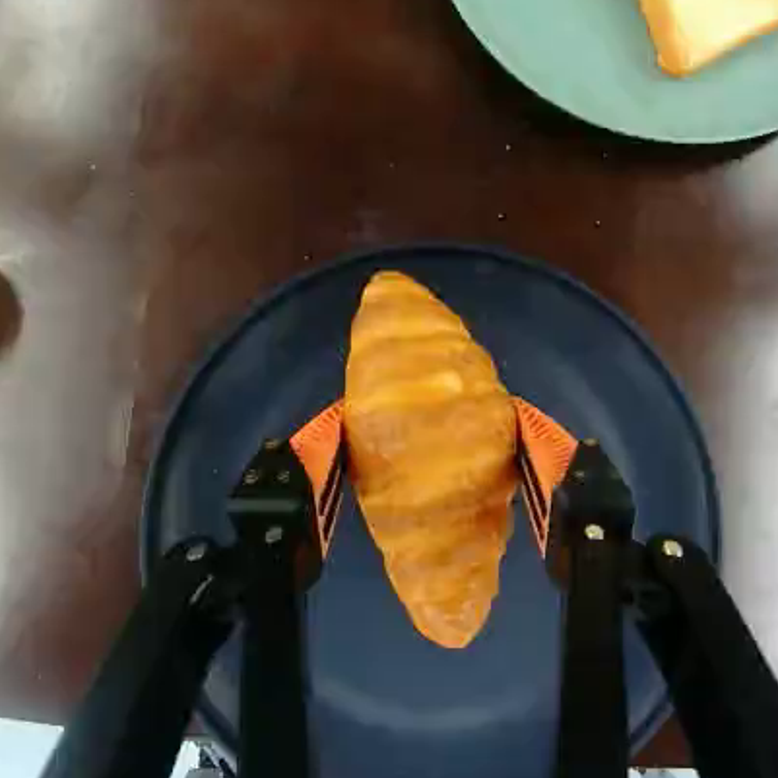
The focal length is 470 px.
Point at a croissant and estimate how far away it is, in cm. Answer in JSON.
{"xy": [431, 456], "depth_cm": 15.7}
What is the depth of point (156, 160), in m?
0.23
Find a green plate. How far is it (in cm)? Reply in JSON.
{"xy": [520, 28], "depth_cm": 23.4}
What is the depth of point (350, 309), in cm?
22.1
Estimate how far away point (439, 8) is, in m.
0.24
